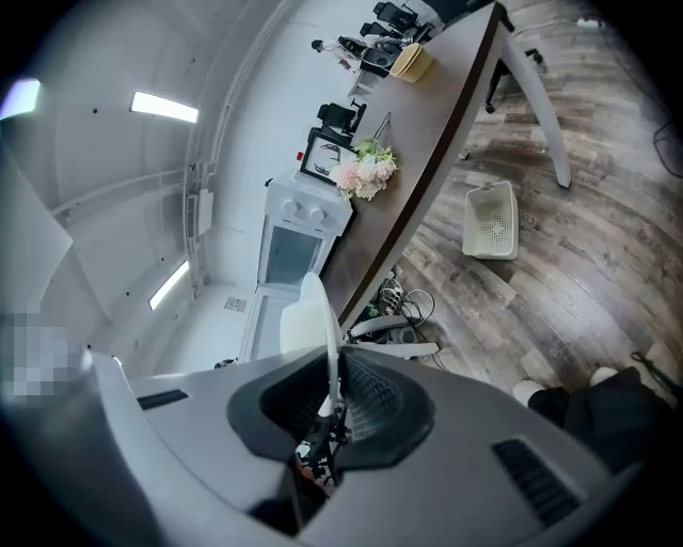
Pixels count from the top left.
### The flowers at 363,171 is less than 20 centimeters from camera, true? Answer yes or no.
no

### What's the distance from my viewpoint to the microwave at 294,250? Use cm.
Its depth is about 60 centimeters.

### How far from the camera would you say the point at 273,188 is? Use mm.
The camera is 381 millimeters from the point at 273,188.

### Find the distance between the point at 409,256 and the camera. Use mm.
It's 1305 millimeters away.

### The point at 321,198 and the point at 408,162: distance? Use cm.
~24 centimeters

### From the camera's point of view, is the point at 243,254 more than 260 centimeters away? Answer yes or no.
yes

